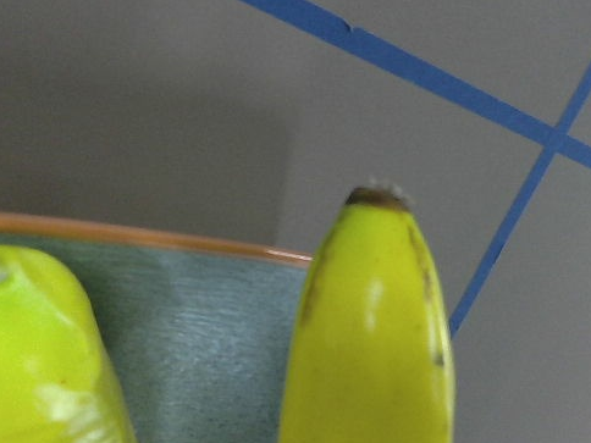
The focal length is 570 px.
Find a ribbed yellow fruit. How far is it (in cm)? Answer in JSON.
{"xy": [369, 391], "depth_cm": 11.4}
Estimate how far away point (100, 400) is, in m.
0.14
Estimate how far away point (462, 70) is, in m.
0.24
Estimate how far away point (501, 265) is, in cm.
30.5
